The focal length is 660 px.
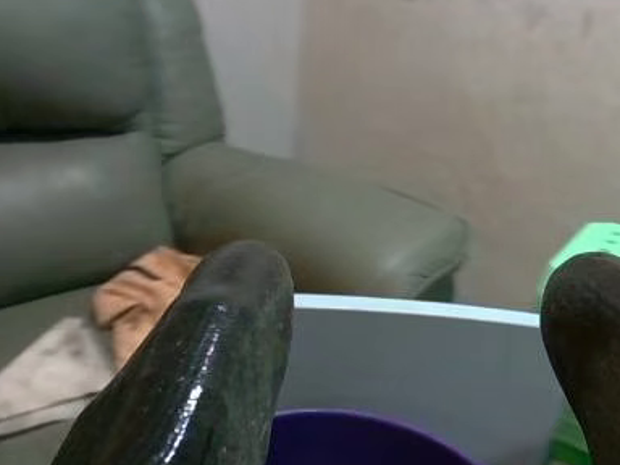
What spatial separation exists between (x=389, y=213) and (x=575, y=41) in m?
0.455

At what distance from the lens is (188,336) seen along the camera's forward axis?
71 millimetres

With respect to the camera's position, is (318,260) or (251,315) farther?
(318,260)

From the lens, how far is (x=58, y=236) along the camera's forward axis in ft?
3.276

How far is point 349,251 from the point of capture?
908mm

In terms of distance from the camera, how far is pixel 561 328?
0.304 ft

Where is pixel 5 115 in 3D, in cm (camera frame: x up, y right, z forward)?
(17.2, -44.3, 99.8)

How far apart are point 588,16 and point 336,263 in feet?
1.957

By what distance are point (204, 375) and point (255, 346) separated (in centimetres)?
1.1

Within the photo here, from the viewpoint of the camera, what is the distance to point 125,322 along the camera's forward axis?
0.897 metres

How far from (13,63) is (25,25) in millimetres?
59

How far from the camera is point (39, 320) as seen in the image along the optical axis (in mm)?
933

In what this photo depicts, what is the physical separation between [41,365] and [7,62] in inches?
17.23

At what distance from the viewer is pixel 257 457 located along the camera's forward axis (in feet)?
0.260

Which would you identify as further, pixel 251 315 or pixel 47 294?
pixel 47 294

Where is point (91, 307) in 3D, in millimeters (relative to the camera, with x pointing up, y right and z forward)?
(-105, -305, 953)

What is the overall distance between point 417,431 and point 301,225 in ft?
1.643

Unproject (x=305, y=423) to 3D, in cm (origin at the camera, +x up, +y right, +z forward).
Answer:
(-15.0, -0.2, 51.8)

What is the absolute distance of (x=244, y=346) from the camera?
0.237ft

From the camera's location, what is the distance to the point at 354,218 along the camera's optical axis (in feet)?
3.112
